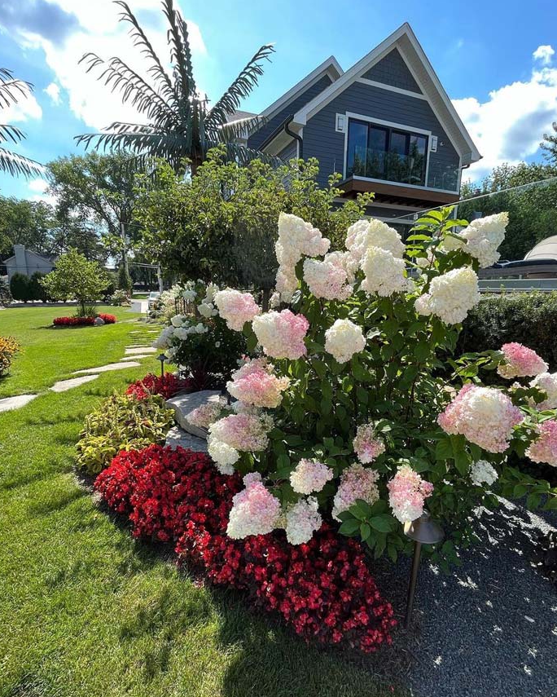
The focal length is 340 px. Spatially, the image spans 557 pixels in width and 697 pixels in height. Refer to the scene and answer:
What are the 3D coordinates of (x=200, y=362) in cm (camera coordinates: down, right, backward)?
(22, -117, -515)

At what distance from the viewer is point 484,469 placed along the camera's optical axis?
1608 mm

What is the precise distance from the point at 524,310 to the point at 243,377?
3073mm

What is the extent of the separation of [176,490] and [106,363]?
5659 mm

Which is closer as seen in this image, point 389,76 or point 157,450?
point 157,450

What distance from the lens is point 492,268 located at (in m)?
4.98

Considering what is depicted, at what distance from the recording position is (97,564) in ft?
7.27

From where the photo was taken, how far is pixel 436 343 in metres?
1.65

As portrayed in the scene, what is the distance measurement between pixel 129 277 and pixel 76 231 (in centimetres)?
1471

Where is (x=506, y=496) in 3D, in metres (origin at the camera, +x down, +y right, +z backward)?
(0.76, 1.17, -1.73)

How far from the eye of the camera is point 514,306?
3.49m

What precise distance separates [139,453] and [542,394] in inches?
121

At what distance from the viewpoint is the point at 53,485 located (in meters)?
3.05

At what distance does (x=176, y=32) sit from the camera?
7598 millimetres

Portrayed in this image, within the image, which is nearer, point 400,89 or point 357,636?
point 357,636

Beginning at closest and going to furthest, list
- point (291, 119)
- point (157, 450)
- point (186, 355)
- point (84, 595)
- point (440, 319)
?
point (440, 319) < point (84, 595) < point (157, 450) < point (186, 355) < point (291, 119)

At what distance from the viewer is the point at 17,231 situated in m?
44.2

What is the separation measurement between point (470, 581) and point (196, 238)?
4.86 metres

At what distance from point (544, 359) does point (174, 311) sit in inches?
382

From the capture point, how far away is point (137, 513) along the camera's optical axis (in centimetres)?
250

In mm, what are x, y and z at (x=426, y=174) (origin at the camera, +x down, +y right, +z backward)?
(-6104, 5236, -12517)

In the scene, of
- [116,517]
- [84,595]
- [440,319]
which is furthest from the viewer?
[116,517]
